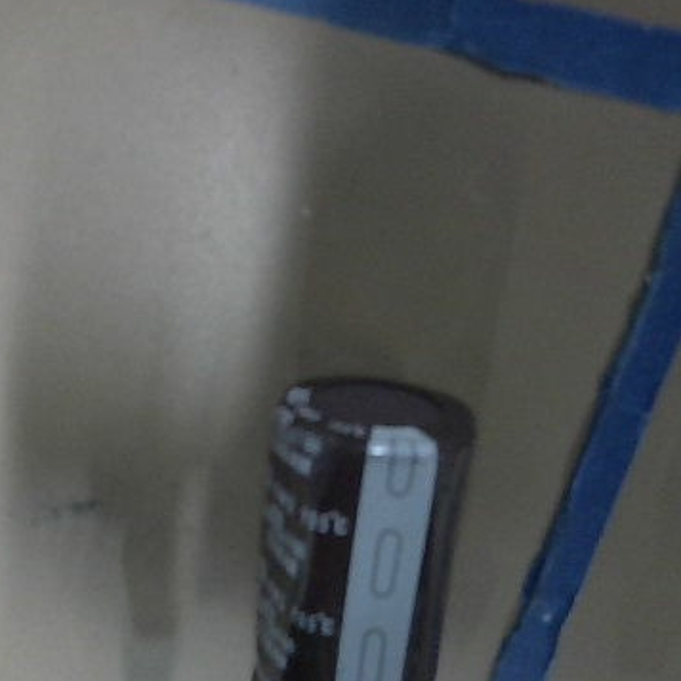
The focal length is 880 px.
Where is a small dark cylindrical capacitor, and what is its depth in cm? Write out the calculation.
Pixel: (369, 453)
Edge pixels: (264, 550), (445, 578)
Span in the image = sqrt((445 - 264)^2 + (578 - 550)^2) = 183 px
Actual span: about 2.7 cm
Depth = focal length * actual span / span in the image = 880 * 2.7 / 183 = 13.0 cm
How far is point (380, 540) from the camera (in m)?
0.123
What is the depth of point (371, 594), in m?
0.126
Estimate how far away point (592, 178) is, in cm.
13.1
